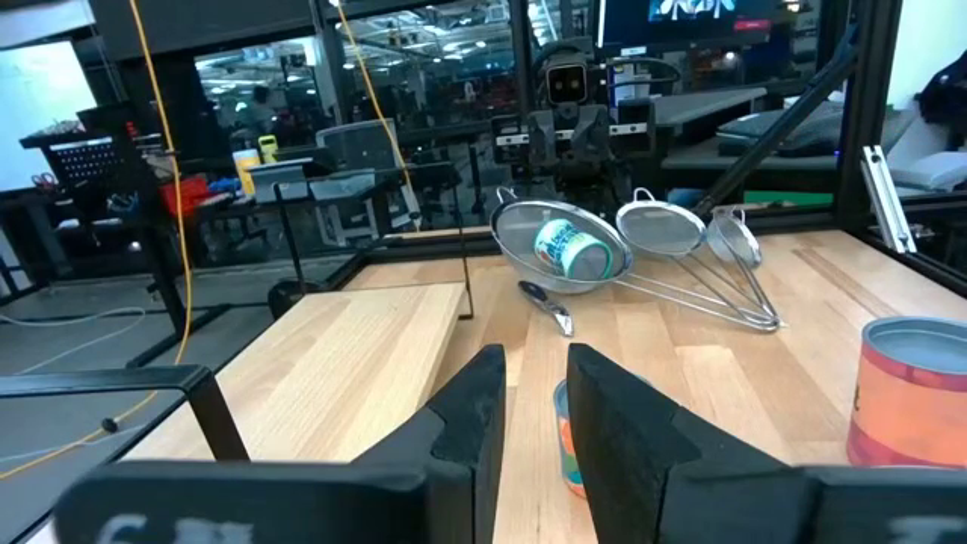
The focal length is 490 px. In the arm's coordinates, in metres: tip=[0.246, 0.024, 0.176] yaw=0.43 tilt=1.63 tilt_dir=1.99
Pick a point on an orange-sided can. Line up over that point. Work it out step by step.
Orange-sided can: pixel (908, 425)
Going straight down, the gripper lands: below the picture
Offset right in the picture ≈ 0.207 m
Offset up in the picture ≈ 0.130 m
Picture right, in the arm's axes = (cos(yaw), sin(yaw)) = (cos(0.43), sin(0.43)) = (0.909, 0.417)
Picture up, in the arm's axes = (-sin(yaw), cos(yaw)) = (-0.417, 0.909)
Move = offset right * picture right + offset up * picture up = 0.207 * (0.909, 0.417) + 0.130 * (-0.417, 0.909) = (0.134, 0.204) m
Target = tip + move = (0.246, 0.024) + (0.134, 0.204) = (0.380, 0.228) m
Distance to move = sqrt(0.134^2 + 0.204^2) = 0.244 m
Lined up before the move (within 0.02 m)? 0.244 >= 0.02, so no
